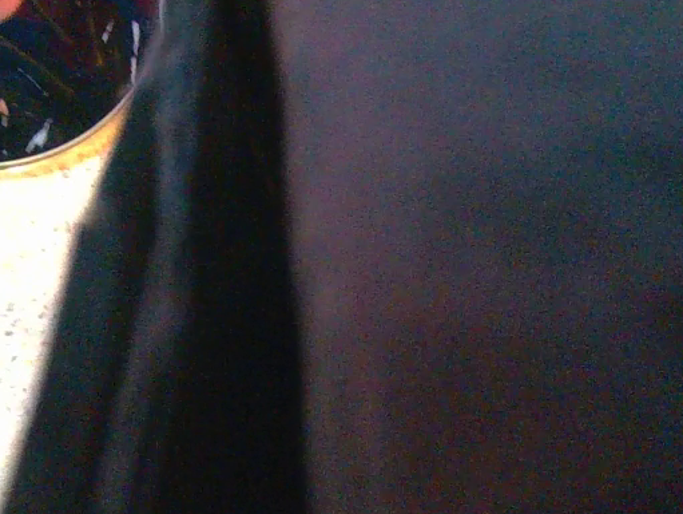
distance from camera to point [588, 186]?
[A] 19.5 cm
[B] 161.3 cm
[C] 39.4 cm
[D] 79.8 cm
[A]
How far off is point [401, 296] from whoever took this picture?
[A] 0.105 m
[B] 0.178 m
[B]
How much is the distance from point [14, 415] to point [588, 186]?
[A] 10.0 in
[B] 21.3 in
[A]
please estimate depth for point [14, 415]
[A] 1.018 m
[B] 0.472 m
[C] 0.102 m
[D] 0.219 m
[D]
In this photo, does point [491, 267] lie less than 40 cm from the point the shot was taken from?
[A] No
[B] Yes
[B]
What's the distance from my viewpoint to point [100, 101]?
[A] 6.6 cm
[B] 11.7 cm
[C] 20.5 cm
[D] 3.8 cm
[C]
